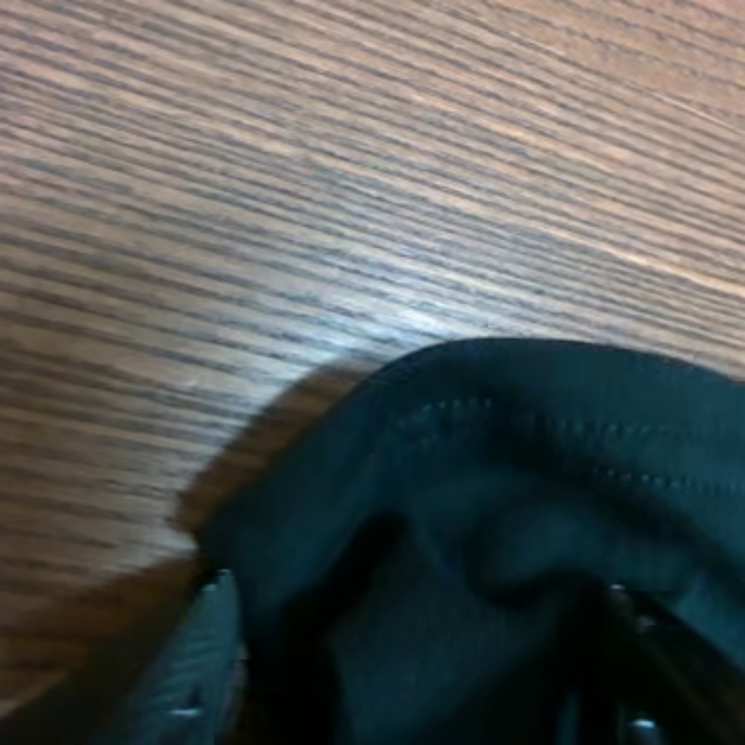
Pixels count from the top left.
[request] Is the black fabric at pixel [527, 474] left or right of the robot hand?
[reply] Right
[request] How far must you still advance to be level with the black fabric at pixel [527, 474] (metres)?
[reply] Approx. 0.023 metres
